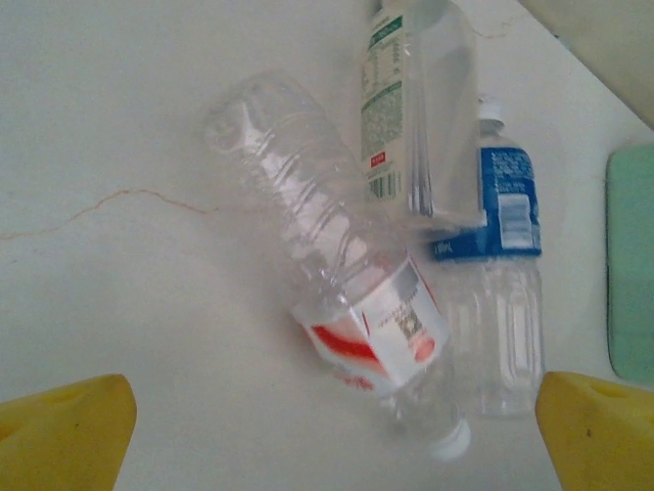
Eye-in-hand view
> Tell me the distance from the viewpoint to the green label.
roughly 22.8 centimeters
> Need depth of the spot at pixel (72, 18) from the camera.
roughly 18.3 centimeters
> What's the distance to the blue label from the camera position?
roughly 24.1 centimeters
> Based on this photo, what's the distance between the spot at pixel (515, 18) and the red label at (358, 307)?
roughly 34.1 centimeters
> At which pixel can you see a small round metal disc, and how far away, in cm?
I don't see the small round metal disc anywhere in the frame.
